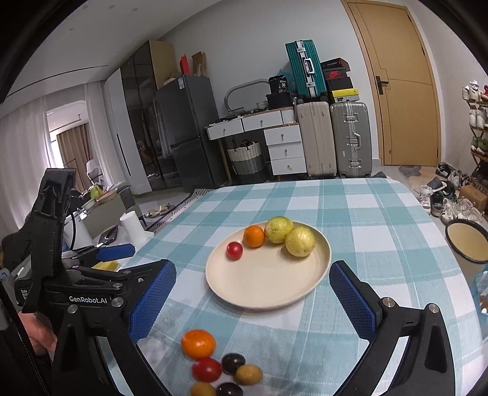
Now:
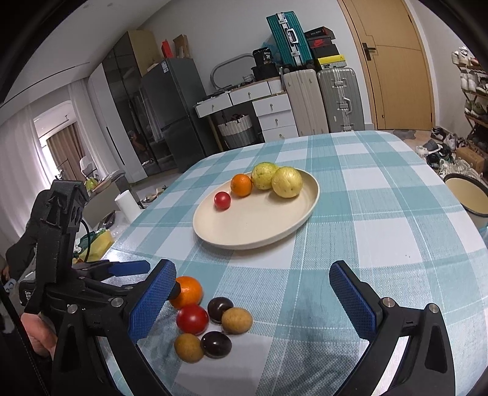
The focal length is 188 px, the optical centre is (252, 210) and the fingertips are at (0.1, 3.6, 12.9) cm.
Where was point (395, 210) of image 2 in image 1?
[398, 275]
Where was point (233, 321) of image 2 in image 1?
[247, 377]
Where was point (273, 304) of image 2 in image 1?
[280, 361]
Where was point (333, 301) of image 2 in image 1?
[333, 361]
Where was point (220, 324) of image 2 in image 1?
[232, 375]
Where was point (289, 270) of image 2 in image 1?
[297, 332]
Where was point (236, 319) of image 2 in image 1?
[249, 375]
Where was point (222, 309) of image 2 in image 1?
[236, 364]
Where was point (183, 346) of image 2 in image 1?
[200, 393]
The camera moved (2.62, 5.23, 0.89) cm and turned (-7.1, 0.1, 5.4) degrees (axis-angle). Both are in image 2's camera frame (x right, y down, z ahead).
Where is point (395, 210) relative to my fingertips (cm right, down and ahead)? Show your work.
In image 1: (398, 275)
Lens distortion: too large to triangulate
Depth by eye ~ 21.0 cm
Right of the camera ~ 20.2 cm
Down from the camera ~ -0.1 cm
From the fingertips = (right, down, depth) - fingertips = (20.2, -0.1, 21.0) - (0.1, 3.6, 12.9) = (20.1, -3.7, 8.1) cm
Between the fingers? no
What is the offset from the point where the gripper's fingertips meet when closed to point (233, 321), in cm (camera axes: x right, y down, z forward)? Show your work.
In image 1: (247, 377)
Lens distortion: too large to triangulate
Depth by eye ~ 14.2 cm
Right of the camera ~ -1.7 cm
Down from the camera ~ 9.6 cm
From the fingertips = (right, down, depth) - fingertips = (-1.7, 9.6, 14.2) - (0.1, 3.6, 12.9) = (-1.8, 6.0, 1.3) cm
Between the fingers? no
